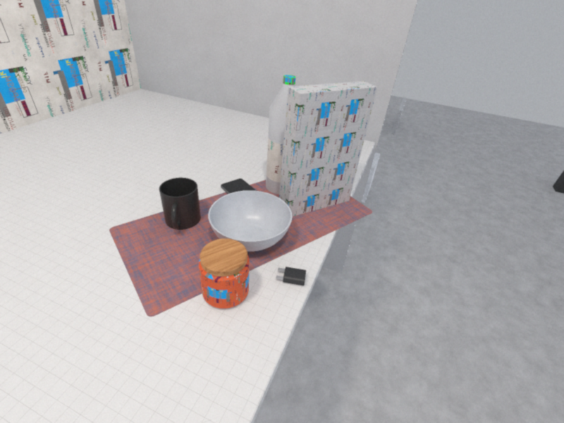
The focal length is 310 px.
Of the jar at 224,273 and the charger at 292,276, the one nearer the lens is the jar.
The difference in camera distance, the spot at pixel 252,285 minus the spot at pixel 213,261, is 4 inches.
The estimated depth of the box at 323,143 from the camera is 29 inches.
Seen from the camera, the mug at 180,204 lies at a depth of 28 inches.
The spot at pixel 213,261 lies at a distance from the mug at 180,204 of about 9 inches.
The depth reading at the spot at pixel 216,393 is 18 inches.
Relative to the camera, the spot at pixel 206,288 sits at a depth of 22 inches.
